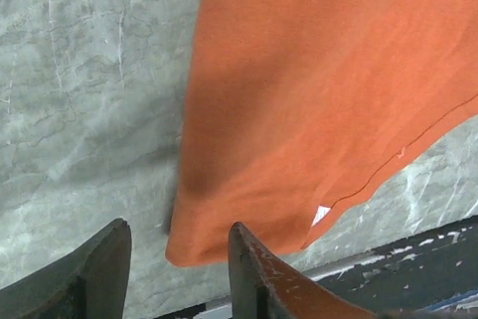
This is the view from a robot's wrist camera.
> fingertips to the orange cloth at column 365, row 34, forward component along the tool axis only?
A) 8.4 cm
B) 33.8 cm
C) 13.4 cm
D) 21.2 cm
A) 8.4 cm
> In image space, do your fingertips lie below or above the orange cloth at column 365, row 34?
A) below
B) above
A) below
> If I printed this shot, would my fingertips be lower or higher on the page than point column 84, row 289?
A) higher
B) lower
A) higher
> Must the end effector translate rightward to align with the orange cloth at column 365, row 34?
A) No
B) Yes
B) Yes
